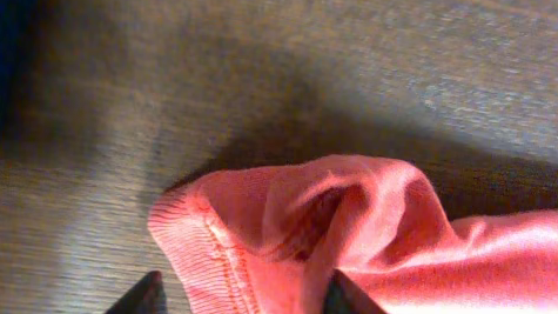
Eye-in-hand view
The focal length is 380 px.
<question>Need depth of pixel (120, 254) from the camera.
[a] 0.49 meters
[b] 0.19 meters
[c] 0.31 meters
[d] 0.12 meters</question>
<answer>[d] 0.12 meters</answer>
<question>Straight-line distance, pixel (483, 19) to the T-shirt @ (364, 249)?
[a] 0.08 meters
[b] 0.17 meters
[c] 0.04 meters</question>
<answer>[a] 0.08 meters</answer>
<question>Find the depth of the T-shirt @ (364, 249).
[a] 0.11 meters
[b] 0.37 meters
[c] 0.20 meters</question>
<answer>[a] 0.11 meters</answer>
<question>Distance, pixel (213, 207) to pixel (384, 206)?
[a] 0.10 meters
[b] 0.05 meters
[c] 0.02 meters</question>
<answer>[b] 0.05 meters</answer>
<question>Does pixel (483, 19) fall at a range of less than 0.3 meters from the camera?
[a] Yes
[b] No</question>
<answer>[a] Yes</answer>
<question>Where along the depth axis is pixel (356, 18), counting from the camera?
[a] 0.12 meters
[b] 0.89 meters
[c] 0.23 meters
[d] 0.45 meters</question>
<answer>[a] 0.12 meters</answer>
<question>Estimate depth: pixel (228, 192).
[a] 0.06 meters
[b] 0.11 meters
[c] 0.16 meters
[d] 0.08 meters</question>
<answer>[b] 0.11 meters</answer>
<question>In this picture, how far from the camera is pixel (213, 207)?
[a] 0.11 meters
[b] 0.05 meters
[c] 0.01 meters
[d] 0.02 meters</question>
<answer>[a] 0.11 meters</answer>
